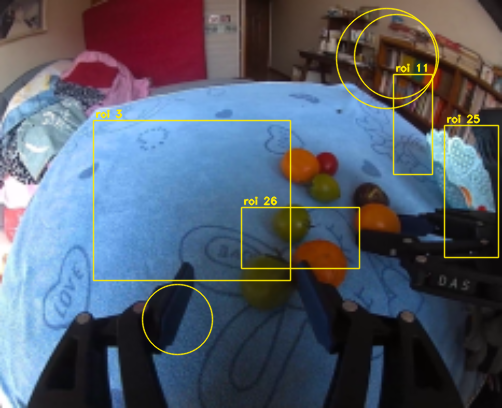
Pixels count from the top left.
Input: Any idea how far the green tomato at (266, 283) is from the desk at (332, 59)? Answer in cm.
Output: Approx. 222 centimeters.
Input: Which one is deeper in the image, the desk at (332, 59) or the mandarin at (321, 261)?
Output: The desk.
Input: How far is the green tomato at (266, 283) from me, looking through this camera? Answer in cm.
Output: Approx. 11 centimeters.
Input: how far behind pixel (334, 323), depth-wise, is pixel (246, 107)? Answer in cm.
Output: Approx. 30 centimeters.
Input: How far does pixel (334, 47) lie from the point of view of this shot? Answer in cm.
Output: Approx. 170 centimeters.
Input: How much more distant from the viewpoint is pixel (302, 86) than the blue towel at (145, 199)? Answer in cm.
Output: Approx. 32 centimeters.
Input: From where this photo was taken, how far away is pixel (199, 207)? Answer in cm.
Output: Approx. 19 centimeters.
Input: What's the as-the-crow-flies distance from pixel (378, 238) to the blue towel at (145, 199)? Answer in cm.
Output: Approx. 21 centimeters.
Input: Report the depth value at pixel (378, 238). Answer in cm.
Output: Approx. 13 centimeters.
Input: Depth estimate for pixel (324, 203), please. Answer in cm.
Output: Approx. 19 centimeters.
